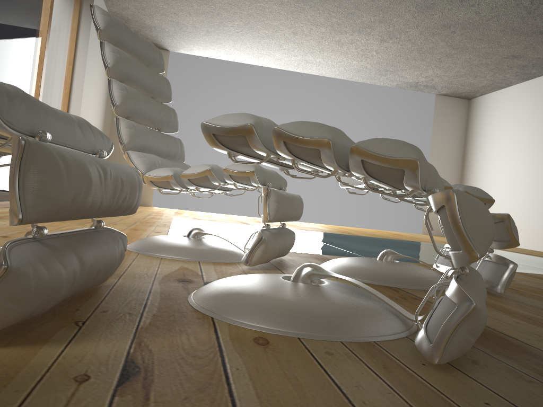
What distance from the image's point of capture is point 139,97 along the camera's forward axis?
6.42ft

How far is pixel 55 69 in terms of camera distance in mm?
4535

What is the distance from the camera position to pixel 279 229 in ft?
6.58

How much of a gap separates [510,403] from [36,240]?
30.2 inches

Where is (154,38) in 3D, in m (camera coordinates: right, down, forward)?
(-1.71, -2.19, 6.84)

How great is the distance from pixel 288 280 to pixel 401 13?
184 inches

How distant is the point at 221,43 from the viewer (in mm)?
6726

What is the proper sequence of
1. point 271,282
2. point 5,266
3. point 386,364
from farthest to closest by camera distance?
point 271,282 > point 386,364 > point 5,266

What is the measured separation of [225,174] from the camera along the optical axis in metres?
1.72

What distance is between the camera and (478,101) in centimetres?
805

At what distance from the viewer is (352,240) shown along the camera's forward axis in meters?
4.16

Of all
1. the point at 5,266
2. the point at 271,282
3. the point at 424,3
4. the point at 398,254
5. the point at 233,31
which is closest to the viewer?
the point at 5,266

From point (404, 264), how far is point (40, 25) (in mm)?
3641

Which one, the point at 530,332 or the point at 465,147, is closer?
the point at 530,332

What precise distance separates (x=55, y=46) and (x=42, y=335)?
14.3 ft

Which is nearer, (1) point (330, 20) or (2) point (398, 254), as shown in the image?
(2) point (398, 254)

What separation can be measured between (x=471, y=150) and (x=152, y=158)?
24.1 feet

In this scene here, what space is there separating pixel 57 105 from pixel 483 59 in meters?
5.27

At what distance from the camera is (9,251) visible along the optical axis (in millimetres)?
678

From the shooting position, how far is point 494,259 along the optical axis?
1741 millimetres

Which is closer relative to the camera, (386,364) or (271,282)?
(386,364)

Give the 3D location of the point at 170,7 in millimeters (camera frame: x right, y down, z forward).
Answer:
(-1208, -2175, 5622)

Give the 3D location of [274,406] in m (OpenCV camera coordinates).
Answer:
(0.00, 0.26, 0.57)
